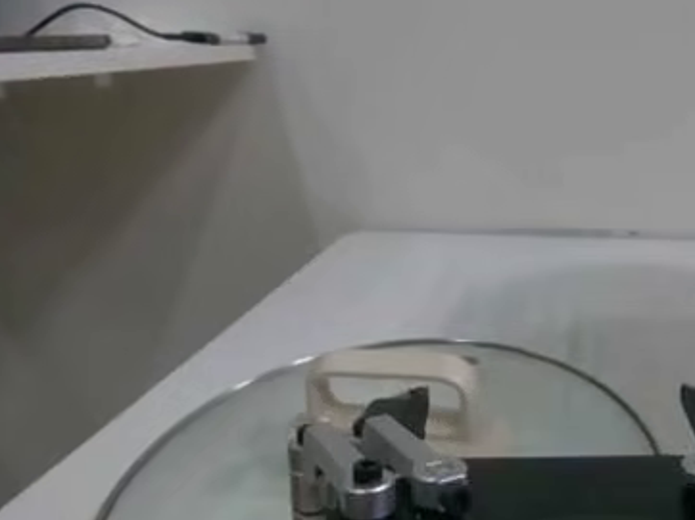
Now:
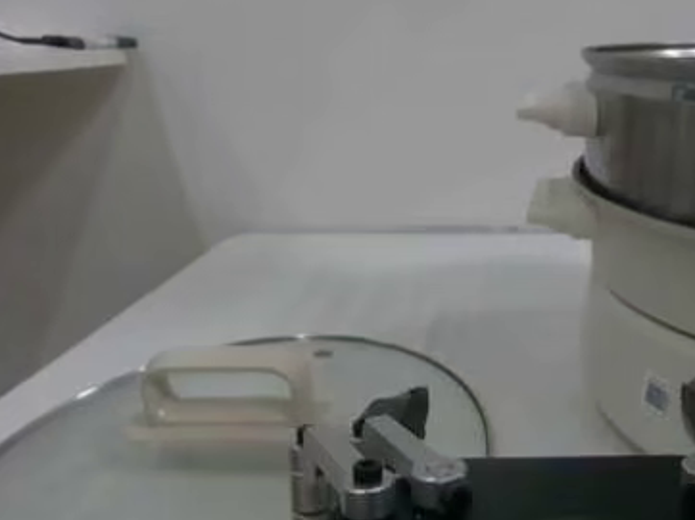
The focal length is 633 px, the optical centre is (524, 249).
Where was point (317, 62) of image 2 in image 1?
[441, 57]
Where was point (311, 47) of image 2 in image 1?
[436, 41]
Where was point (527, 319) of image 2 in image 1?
[670, 331]
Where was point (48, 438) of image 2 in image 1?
[201, 434]
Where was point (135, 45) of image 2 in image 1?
[264, 41]
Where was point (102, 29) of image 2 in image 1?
[235, 26]
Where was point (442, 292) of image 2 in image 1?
[573, 298]
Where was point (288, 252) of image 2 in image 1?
[407, 250]
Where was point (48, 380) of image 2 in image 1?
[193, 374]
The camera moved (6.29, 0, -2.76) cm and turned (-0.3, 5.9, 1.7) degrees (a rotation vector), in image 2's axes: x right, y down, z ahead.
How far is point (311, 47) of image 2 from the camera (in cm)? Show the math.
Match in image 1: (436, 41)
Lens distortion: small
Without the rotation = (436, 41) rotated by (0.3, -5.9, -1.7) degrees = (362, 37)
Disparity in x = 362 - 311 = 51 px
Pixels from centre = 362 - 524 = -162 px
Depth = (focal length · move right - pixels from centre · move ahead) / disparity = (633 · 6.29 - (-162) · (-2.76)) / 51 = (3981.57 - 447.12) / 51 = 3534.45 / 51 = 69.3 cm
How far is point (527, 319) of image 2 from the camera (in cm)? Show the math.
Match in image 1: (670, 331)
Lens distortion: small
Without the rotation = (670, 331) rotated by (0.3, -5.9, -1.7) degrees = (605, 323)
Disparity in x = 605 - 527 = 78 px
Pixels from centre = 605 - 524 = 81 px
Depth = (focal length · move right - pixels from centre · move ahead) / disparity = (633 · 6.29 - 81 · (-2.76)) / 78 = (3981.57 - (-223.56)) / 78 = 4205.13 / 78 = 53.9 cm
